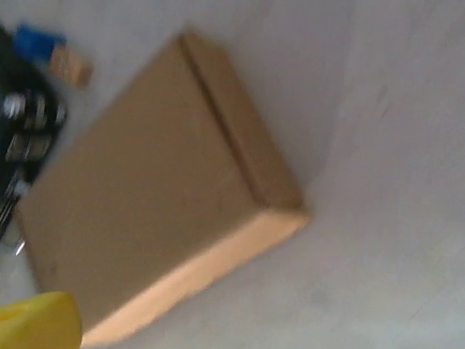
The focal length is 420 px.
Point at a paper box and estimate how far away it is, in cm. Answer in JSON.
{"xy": [148, 196], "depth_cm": 32.9}
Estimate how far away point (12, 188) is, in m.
0.484
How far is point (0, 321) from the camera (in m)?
0.077
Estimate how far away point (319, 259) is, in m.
0.314
